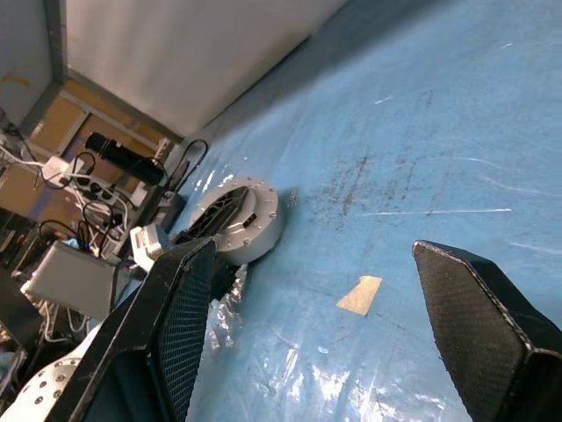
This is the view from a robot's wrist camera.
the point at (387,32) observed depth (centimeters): 38.3
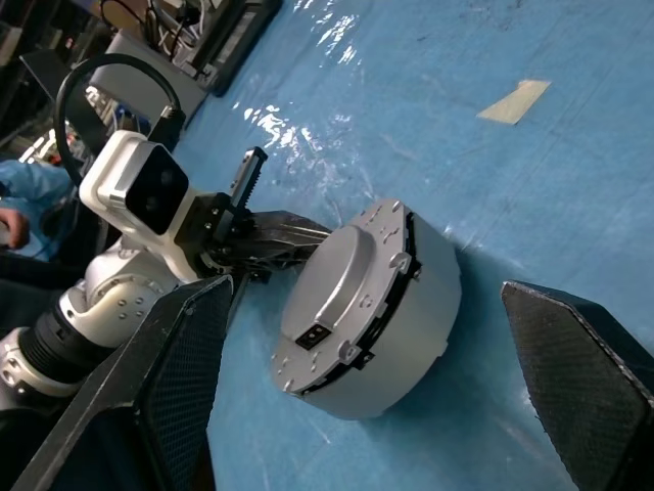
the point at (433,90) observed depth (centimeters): 25.6
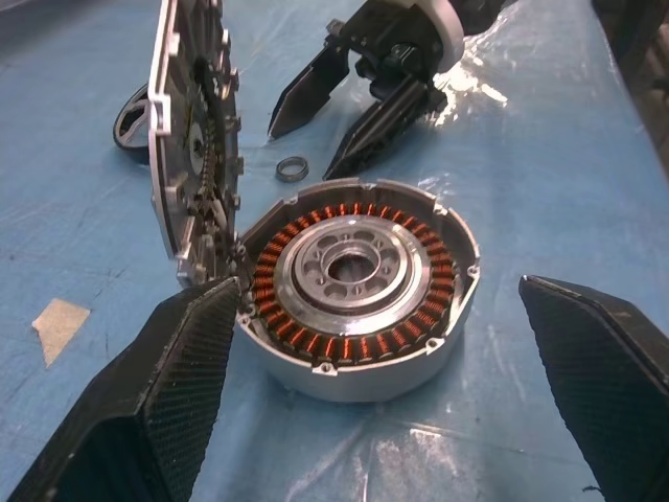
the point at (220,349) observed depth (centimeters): 8.8
